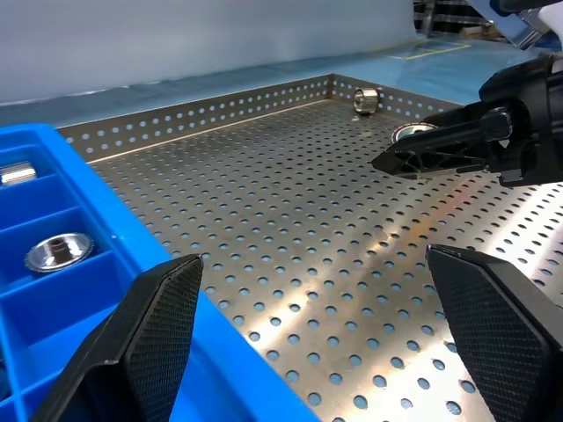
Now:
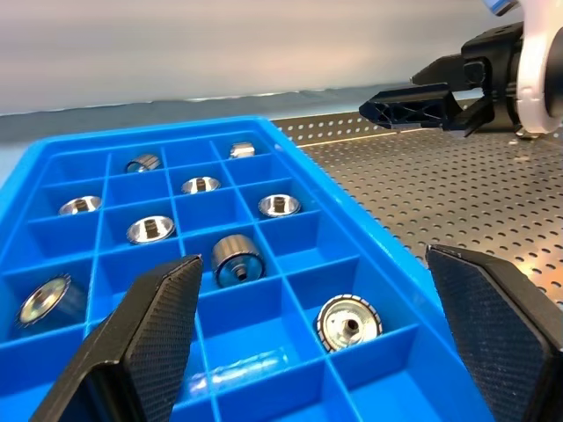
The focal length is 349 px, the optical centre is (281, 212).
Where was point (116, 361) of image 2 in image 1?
on the gripper
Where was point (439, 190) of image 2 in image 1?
[284, 184]
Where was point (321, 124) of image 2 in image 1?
[143, 123]
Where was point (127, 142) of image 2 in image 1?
out of view
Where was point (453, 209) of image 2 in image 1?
[299, 205]
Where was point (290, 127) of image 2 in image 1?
[101, 132]
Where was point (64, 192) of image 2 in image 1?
out of view
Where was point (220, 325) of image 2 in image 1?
out of view
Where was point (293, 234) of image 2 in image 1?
[75, 294]
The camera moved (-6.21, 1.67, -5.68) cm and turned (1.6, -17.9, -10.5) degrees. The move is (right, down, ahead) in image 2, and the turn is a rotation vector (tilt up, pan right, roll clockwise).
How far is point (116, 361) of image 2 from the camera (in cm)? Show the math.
Match in image 1: it moves with the camera, so can't triangulate
Estimated depth ≈ 5.8 cm
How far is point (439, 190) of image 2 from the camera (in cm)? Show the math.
Match in image 1: (284, 184)
Lens distortion: small
With the camera's turn undone = (284, 184) rotated by (-1.6, 17.9, 10.5) degrees = (401, 204)
Parallax in x = 401 − 439 = -38 px
Pixels from centre = 401 − 281 = 120 px
Depth = (focal length × move right − pixels from centre × move ahead) ÷ parallax = (349 × (-6.21) − 120 × (-5.68)) ÷ (-38) = (-2167.29 − (-681.6)) ÷ (-38) = -1485.69 ÷ (-38) = 39.1 cm
